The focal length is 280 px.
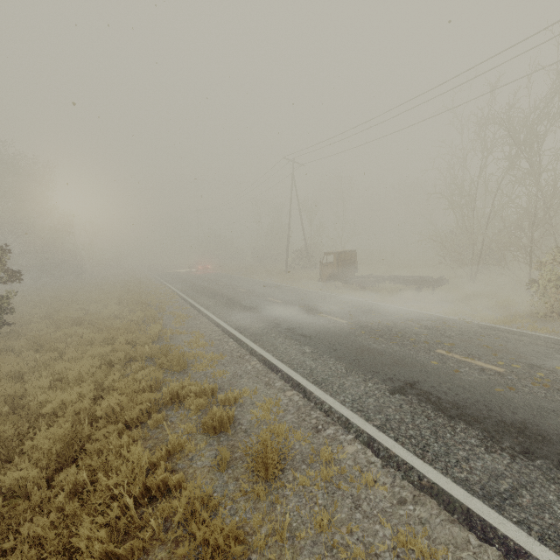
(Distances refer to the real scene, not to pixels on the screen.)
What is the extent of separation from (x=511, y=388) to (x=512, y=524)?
3105mm

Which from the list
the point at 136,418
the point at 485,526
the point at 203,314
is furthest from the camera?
the point at 203,314

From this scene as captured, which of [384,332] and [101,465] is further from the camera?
[384,332]

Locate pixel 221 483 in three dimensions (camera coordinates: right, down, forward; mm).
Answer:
(-834, 2918, 4016)

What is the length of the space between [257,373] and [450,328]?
644cm

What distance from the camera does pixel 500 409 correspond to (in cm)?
484

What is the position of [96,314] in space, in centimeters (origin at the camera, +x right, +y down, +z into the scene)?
(-948, 179, 1448)

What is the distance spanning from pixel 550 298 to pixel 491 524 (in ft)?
31.2

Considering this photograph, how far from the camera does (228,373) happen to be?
7.44 meters

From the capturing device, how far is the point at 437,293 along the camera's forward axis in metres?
14.9

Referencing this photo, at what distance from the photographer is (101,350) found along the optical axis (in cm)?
871

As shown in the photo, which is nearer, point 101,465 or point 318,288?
point 101,465

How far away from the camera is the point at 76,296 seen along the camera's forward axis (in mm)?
22359

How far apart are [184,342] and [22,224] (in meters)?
32.5

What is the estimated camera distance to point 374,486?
3.80m

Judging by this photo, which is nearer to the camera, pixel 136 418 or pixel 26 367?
pixel 136 418

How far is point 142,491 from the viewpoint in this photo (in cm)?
376

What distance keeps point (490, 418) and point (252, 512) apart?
4034 millimetres

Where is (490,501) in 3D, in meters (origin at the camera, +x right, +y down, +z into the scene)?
(2.48, 2.61, 3.30)

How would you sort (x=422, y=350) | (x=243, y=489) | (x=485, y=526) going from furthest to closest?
(x=422, y=350)
(x=243, y=489)
(x=485, y=526)

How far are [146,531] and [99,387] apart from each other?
15.5ft

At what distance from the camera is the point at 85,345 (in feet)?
33.4

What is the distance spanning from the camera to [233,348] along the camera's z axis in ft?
30.3
